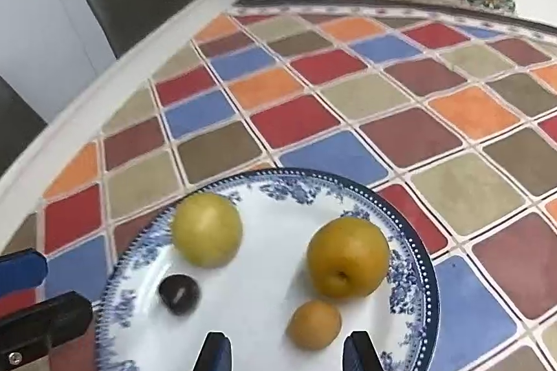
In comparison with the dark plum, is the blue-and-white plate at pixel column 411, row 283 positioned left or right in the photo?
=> right
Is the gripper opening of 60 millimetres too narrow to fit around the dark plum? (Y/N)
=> N.
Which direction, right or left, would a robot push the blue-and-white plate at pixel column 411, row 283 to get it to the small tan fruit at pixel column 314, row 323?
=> left
